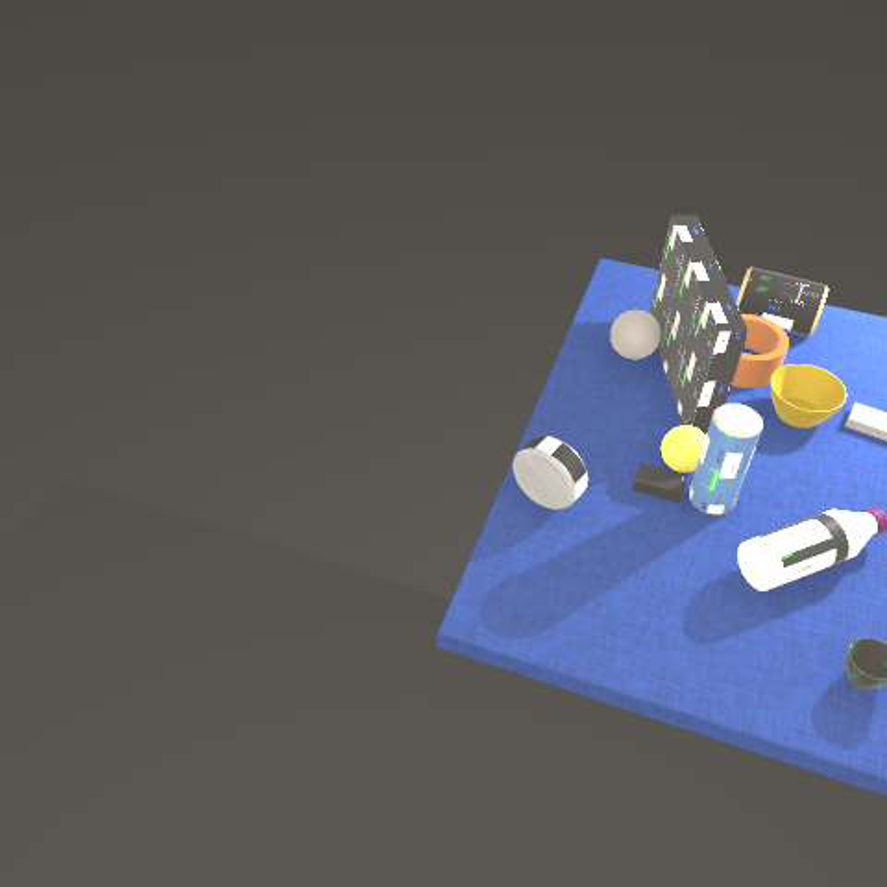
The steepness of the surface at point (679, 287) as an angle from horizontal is 90°.
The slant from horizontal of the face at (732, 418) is 1°.
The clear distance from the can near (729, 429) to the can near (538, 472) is 13 cm.
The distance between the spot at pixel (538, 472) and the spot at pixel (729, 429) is 21 cm.
